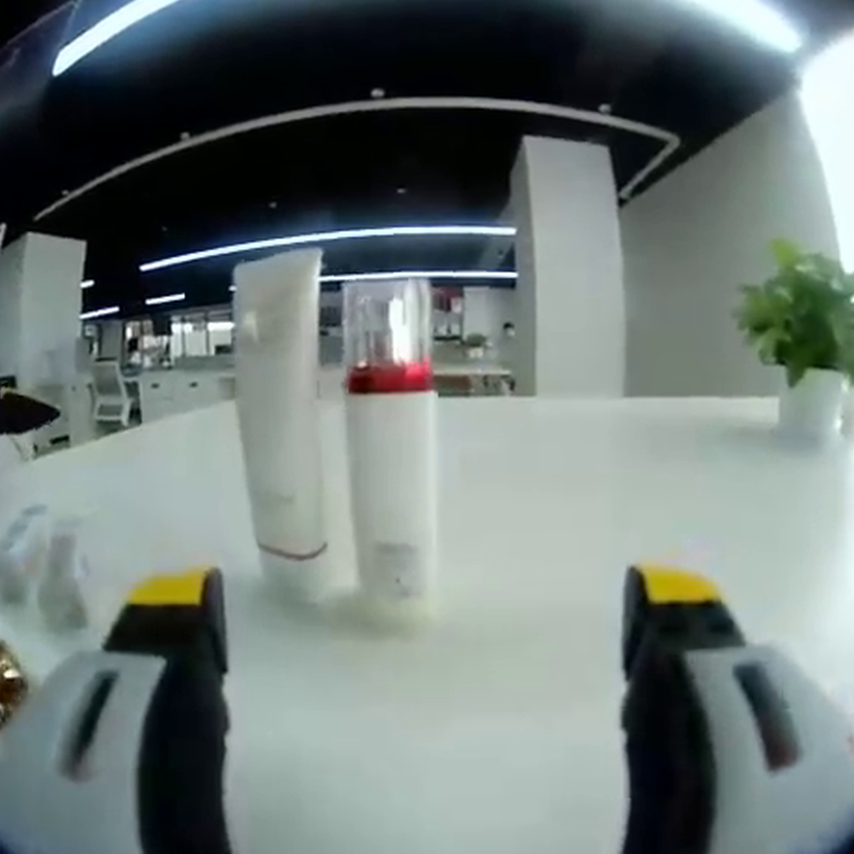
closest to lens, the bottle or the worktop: The bottle
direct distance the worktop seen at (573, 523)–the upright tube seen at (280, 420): 9.3 inches
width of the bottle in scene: 1.5 inches
